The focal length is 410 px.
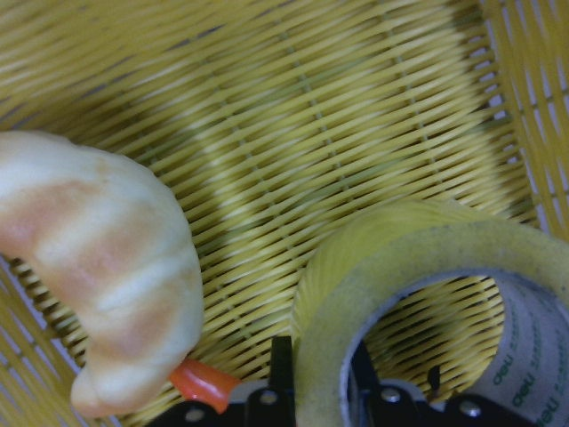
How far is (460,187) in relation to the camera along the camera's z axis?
0.596 feet

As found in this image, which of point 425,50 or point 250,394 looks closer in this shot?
point 250,394

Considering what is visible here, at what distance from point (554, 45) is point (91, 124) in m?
0.17

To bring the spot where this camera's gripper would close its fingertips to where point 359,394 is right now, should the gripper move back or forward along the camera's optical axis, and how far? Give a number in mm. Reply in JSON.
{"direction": "back", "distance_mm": 38}

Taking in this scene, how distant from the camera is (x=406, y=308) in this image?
19.3cm

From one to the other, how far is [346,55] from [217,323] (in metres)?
0.12

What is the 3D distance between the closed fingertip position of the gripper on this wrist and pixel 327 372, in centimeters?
3.5

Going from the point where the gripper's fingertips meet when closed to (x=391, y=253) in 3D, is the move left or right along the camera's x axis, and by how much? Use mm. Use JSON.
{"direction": "right", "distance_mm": 19}

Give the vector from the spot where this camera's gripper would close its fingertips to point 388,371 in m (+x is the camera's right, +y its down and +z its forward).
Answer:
(0.037, 0.018, 0.039)

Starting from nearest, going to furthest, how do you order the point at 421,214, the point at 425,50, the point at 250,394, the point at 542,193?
the point at 250,394 < the point at 421,214 < the point at 425,50 < the point at 542,193

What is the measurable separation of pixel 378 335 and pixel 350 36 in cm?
13.1

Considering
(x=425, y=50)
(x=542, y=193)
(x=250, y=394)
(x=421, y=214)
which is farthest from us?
(x=542, y=193)

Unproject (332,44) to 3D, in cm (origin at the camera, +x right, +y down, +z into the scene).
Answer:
(1.8, -6.5, 15.9)

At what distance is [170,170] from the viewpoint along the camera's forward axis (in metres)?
0.16

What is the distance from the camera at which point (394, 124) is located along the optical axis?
0.559 ft

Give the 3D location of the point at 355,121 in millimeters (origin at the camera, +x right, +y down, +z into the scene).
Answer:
(28, -38, 167)

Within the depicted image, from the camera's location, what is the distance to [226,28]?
15.1 cm

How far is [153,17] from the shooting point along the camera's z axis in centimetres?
13.3

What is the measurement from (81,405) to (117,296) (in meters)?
0.06

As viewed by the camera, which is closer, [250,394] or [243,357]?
[250,394]

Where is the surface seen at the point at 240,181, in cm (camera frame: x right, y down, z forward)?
(-1.8, -1.4, 16.5)

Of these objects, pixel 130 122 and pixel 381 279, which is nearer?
pixel 381 279

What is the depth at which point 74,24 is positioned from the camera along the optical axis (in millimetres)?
123

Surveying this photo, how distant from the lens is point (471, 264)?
12.3 centimetres

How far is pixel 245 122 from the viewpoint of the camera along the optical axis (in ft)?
0.53

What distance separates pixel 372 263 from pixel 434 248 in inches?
0.73

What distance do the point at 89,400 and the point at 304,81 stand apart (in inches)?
5.72
